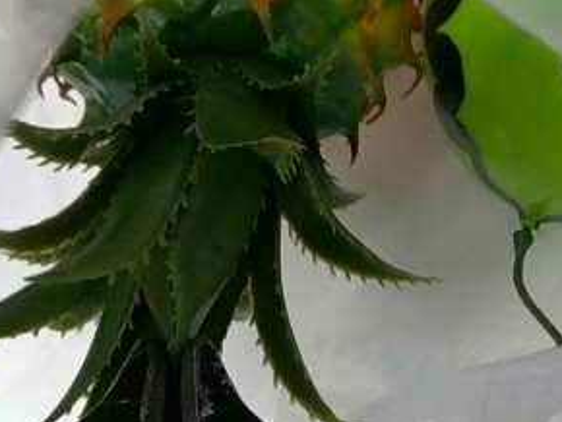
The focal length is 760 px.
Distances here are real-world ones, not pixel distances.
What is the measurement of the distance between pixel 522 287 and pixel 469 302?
0.01 m

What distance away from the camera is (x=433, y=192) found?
0.24 metres

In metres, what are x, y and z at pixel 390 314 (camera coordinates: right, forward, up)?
(0.033, 0.233, -0.031)

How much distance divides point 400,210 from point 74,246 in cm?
11.9

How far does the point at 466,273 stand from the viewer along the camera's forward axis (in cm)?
22.8

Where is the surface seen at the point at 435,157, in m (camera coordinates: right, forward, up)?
(0.046, 0.238, 0.016)

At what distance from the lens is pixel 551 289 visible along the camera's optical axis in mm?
220

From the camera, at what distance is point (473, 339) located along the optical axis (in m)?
0.22

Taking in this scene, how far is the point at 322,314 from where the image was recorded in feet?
0.79

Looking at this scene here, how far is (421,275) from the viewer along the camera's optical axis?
22.7cm

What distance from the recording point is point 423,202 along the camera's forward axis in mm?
237

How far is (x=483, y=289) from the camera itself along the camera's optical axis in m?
0.23

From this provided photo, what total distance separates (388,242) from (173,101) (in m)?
0.10

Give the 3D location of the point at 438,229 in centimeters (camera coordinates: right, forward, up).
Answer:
(4.7, 23.4, -0.6)

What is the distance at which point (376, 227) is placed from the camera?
0.788ft
